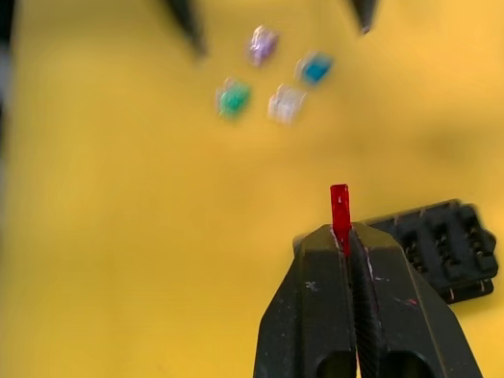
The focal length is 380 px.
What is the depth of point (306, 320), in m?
0.062
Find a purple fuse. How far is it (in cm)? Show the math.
Location: (261, 44)
Edges: (250, 41), (272, 52)
Apparent size = sqrt((272 - 250)^2 + (52 - 41)^2) = 25 px
Actual size: about 1.7 cm
Depth = focal length * actual size / apparent size = 380 * 1.7 / 25 = 25.8 cm
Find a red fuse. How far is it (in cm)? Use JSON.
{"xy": [339, 205], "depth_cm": 9.4}
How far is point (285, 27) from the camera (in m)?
0.252
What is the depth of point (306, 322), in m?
0.061
